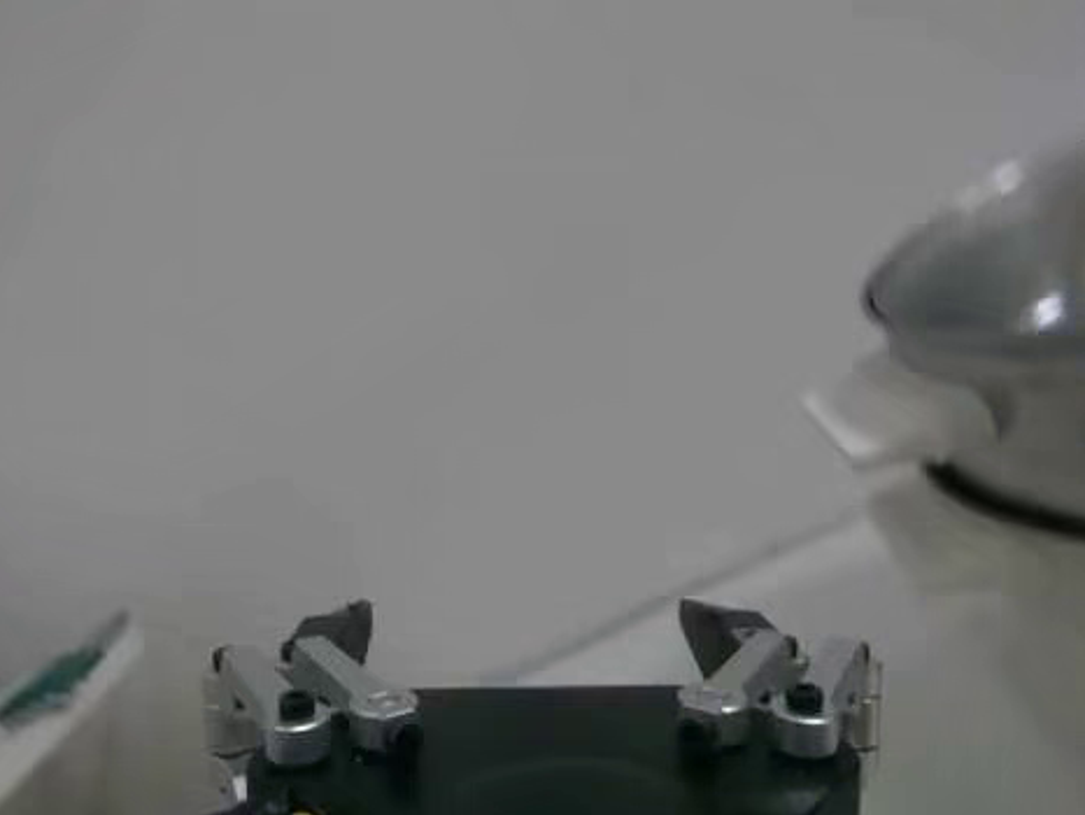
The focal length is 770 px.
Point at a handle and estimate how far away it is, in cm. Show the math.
Location: (902, 417)
Edges: (812, 416), (981, 398)
Span in pixels = √((981 − 812)² + (416 − 398)²) = 170 px
True span ≈ 6.4 cm
Distance from the camera = focal length × true span ÷ span in pixels = 770 × 6.4 ÷ 170 = 29.0 cm
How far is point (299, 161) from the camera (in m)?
0.566
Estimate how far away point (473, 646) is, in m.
0.648
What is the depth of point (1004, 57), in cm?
51.9
